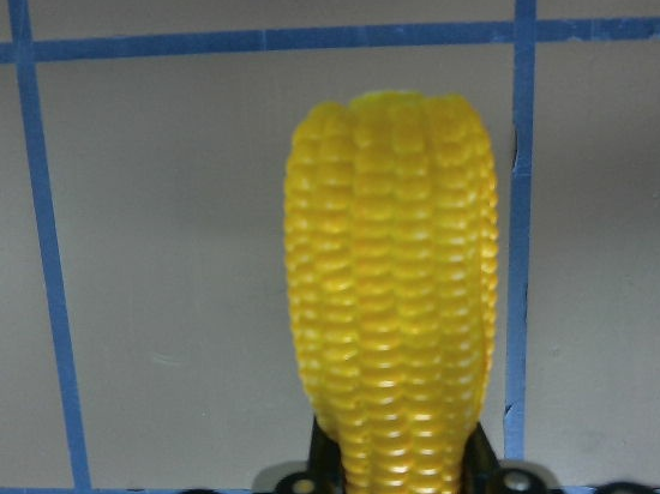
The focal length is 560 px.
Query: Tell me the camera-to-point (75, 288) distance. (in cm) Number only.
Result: 29.3
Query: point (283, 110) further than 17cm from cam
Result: yes
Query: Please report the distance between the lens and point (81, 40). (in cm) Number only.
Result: 26.6
